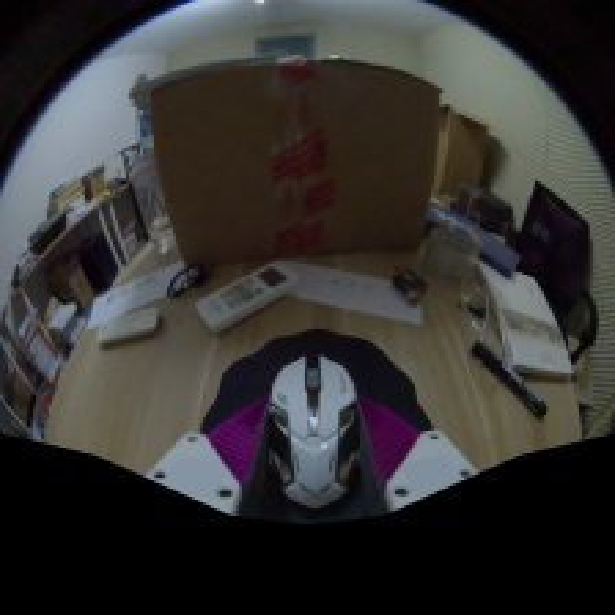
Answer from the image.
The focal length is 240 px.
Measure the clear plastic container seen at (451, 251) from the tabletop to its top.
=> It's 0.05 m tall.
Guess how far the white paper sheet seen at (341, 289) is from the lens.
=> Maybe 0.32 m.
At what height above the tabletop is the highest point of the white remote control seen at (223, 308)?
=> Its top is 0.02 m up.
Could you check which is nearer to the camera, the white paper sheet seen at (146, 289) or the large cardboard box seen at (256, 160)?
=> The nearer one is the large cardboard box.
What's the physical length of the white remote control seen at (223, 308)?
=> That's around 0.13 m.
